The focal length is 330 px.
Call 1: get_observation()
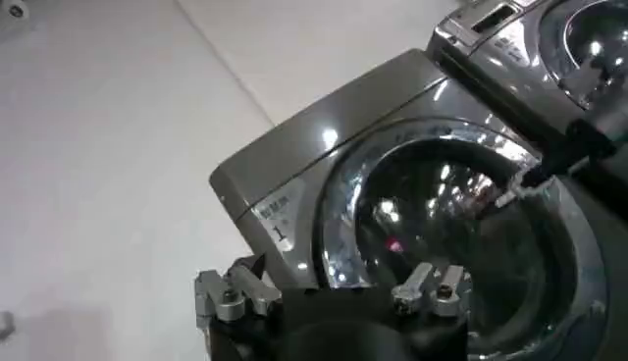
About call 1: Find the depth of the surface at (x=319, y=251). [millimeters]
651 millimetres
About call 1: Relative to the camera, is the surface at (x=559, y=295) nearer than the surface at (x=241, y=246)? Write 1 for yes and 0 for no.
1
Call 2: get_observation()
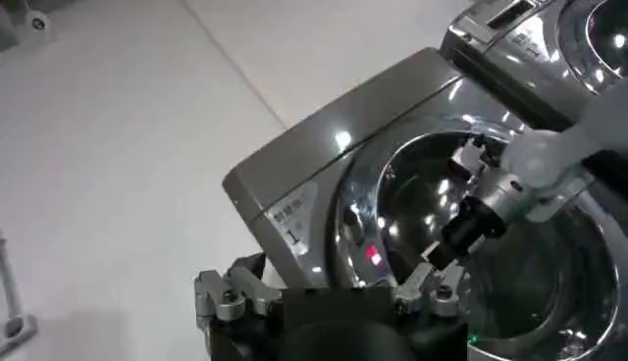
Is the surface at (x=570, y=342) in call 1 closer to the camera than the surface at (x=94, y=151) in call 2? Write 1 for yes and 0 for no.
1
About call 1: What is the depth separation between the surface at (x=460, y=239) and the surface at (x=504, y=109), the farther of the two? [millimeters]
168 millimetres
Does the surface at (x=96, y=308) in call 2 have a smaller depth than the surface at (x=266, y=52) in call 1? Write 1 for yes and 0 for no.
1
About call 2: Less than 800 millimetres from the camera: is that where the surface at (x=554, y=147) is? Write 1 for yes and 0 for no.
1
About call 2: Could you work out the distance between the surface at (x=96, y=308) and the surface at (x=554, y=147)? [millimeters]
1687 millimetres
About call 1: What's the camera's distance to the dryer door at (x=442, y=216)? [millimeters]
725 millimetres
